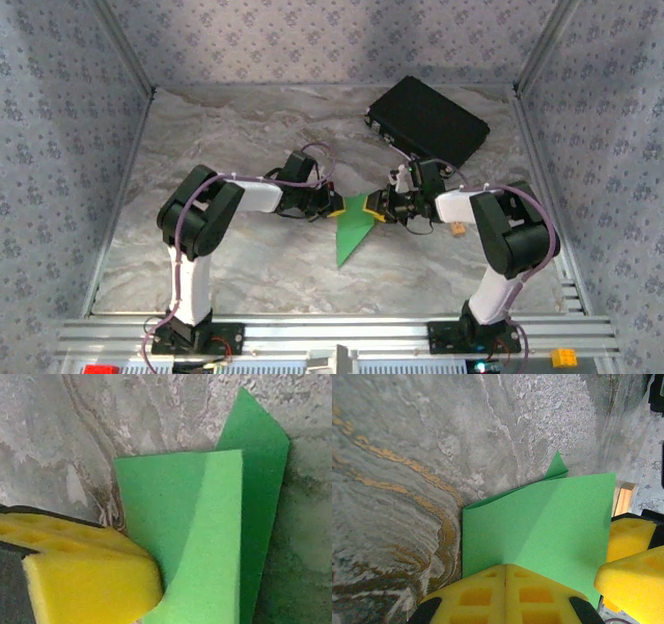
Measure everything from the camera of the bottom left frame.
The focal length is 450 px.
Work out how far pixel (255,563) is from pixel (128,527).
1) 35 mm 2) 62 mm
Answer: 2)
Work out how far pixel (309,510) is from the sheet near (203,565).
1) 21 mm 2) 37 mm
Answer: 2)
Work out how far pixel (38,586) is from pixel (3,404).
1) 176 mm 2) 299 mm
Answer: 1)
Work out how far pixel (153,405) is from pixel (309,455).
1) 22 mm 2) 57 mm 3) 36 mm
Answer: 2)
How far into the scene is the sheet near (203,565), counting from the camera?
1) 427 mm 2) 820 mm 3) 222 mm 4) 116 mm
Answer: 4)
